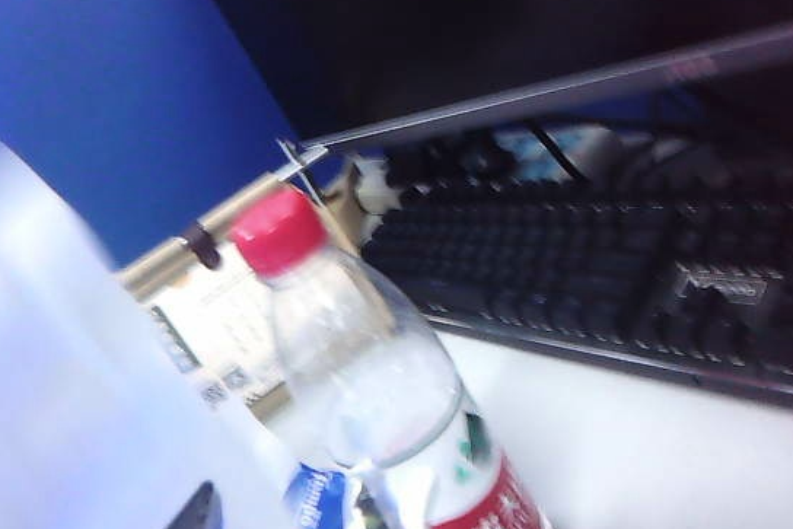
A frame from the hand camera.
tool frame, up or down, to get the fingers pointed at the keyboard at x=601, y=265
Down.
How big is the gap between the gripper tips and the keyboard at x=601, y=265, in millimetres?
356 millimetres.
